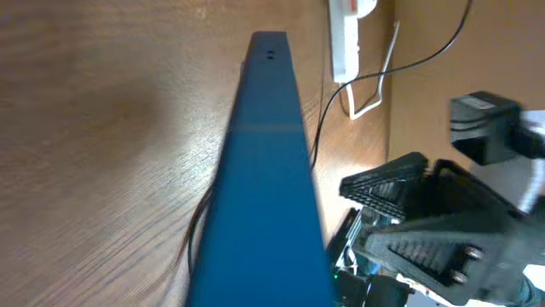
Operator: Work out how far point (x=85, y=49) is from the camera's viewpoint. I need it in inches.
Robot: approximately 6.7 in
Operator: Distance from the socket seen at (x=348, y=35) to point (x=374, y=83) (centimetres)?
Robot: approximately 25.9 cm
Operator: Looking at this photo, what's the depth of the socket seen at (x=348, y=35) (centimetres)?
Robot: approximately 43.6 cm
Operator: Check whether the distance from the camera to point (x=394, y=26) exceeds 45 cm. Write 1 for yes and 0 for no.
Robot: 1
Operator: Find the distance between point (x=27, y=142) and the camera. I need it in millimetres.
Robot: approximately 155 mm
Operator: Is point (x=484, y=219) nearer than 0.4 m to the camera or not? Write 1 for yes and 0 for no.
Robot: 1
